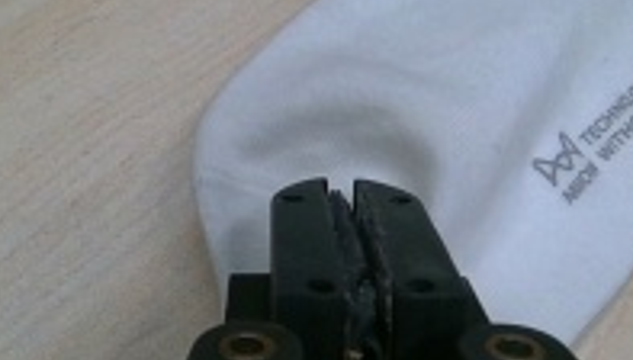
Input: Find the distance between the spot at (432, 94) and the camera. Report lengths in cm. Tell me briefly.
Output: From the viewpoint of this photo, the spot at (432, 94) is 11.9cm away.
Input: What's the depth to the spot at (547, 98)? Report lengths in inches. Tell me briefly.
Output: From the lens, the spot at (547, 98) is about 5.5in away.
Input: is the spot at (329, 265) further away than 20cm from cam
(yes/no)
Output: no
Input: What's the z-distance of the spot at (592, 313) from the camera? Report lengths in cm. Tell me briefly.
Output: Looking through the camera, the spot at (592, 313) is about 12.2cm away.
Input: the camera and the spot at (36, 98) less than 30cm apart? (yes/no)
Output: yes
